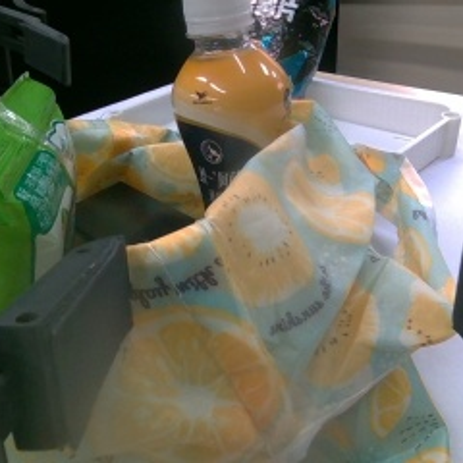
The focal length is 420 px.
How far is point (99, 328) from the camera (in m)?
0.080
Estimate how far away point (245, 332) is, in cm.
12.6
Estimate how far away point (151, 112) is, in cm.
50.4
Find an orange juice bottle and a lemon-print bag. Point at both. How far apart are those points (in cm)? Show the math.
Orange juice bottle: pixel (232, 107), depth ~ 19.1 cm
Lemon-print bag: pixel (261, 290), depth ~ 13.2 cm
Difference in the image plane ~ 7.6 cm
Depth difference = 19.1 - 13.2 = 5.9 cm
Total distance = sqrt(difference in the image plane**2 + depth difference**2) = sqrt(7.6**2 + 5.9**2) = 9.6 cm
